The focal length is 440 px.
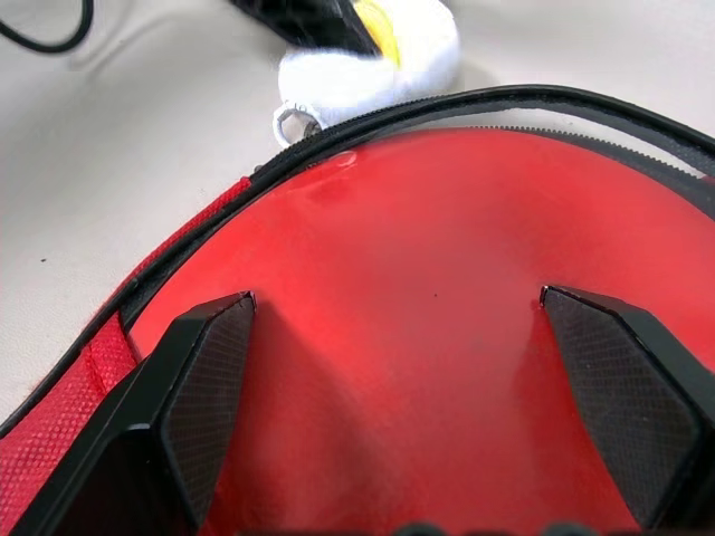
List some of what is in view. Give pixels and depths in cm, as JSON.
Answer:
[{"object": "paddle", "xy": [447, 314], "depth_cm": 10.0}]

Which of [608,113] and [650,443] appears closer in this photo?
[650,443]

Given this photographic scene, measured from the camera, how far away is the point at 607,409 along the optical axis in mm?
76

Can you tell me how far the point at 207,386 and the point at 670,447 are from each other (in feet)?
0.231

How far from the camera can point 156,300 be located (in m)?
0.104

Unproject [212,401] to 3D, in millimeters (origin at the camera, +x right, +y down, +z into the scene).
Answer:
(-24, 23, 76)

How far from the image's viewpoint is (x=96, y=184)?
0.154 m

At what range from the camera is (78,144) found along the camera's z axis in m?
0.166

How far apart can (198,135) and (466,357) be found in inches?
4.94

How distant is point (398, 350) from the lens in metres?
0.096

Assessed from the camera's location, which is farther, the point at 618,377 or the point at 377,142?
the point at 377,142

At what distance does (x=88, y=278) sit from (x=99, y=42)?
0.128 meters

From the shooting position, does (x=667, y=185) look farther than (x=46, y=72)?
No

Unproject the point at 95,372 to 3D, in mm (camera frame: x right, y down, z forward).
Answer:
(-58, 24, 99)

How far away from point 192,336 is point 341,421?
1.39 inches

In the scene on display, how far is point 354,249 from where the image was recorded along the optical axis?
10.9 cm

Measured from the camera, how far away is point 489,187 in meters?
0.116

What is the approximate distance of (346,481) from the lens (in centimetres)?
8.4
